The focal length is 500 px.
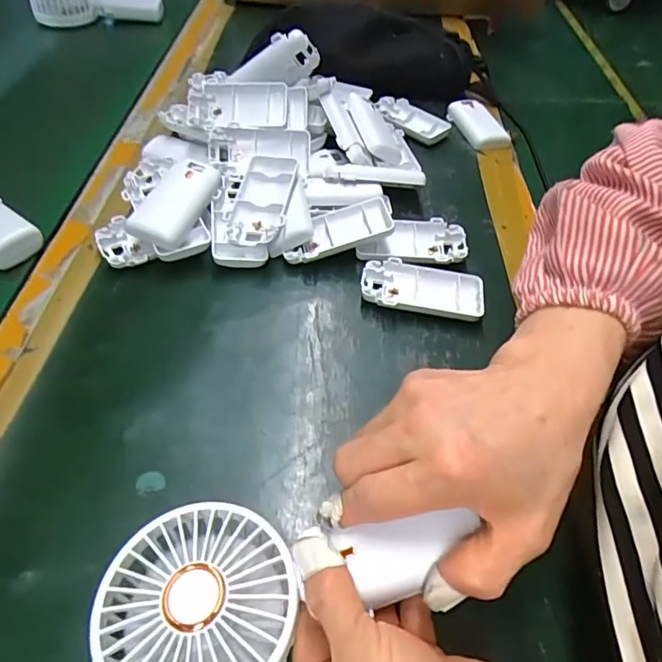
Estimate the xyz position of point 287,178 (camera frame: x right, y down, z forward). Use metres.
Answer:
(-0.039, -0.134, 0.436)

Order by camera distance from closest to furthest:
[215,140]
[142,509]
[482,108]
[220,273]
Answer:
[142,509] < [220,273] < [215,140] < [482,108]

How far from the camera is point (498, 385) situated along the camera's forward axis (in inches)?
8.87

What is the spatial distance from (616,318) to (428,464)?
0.417ft

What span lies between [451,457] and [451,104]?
53.0 centimetres

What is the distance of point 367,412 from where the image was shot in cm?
33.4

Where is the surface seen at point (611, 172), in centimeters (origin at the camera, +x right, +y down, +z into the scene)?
(17.0, -9.6, 30.4)

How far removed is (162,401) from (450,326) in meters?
0.22

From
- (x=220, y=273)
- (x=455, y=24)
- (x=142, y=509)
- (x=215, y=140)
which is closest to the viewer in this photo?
(x=142, y=509)

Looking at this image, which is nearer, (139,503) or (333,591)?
(333,591)

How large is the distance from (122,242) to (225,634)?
1.048 ft

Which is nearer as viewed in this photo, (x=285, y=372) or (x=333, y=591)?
(x=333, y=591)

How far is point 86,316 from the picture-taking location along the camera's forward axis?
14.54 inches

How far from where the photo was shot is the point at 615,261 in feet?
0.82

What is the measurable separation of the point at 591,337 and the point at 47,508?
301 mm

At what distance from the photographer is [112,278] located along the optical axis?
0.40m

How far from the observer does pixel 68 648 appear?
0.777 feet

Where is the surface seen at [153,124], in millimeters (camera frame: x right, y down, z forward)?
(-197, -228, 552)

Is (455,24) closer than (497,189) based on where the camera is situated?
No

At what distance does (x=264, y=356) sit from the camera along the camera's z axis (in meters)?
0.36

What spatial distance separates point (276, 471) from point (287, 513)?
2.6 centimetres

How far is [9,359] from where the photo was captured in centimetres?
34.1

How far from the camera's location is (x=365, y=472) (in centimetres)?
22.0
